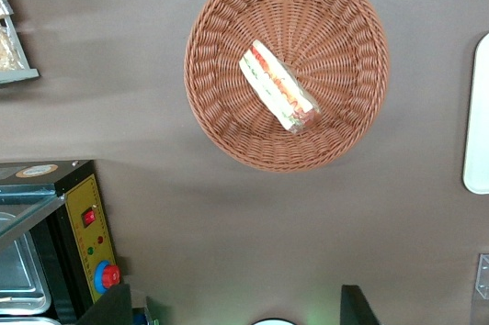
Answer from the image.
camera-nearest of the red button and the sandwich: the sandwich
the sandwich span across: 2.1 in
the round reddish-brown wicker basket distance from lens: 22.5 in
